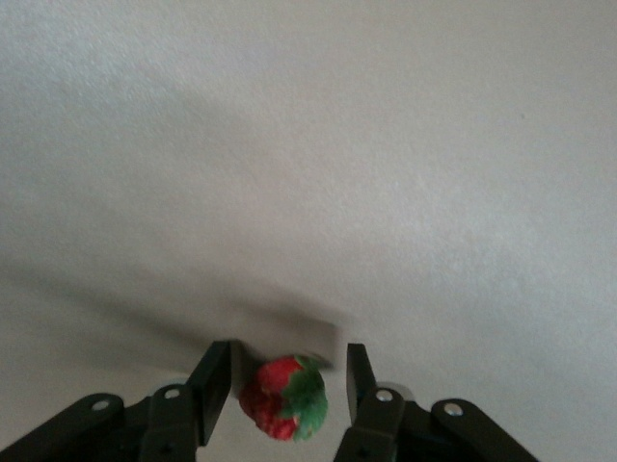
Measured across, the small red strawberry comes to 3.3 cm.
